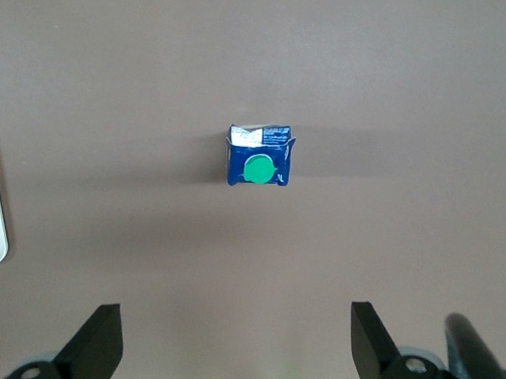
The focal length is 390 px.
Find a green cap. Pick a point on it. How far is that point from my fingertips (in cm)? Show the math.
Where the fingertips would meet: pixel (236, 309), depth ≈ 16.4 cm
Green cap: pixel (258, 166), depth ≈ 42.6 cm
Ahead = object depth - fingertip depth = 42.6 - 16.4 = 26.2 cm
Right of the fingertips ≈ 0.7 cm
Down from the fingertips ≈ -6.1 cm
Straight-line distance = √(ahead² + right² + down²) = √(26.2² + 0.7² + (-6.1)²) = 26.9 cm
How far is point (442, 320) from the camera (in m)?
0.681
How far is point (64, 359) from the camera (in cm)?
11.2
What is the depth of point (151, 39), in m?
0.602
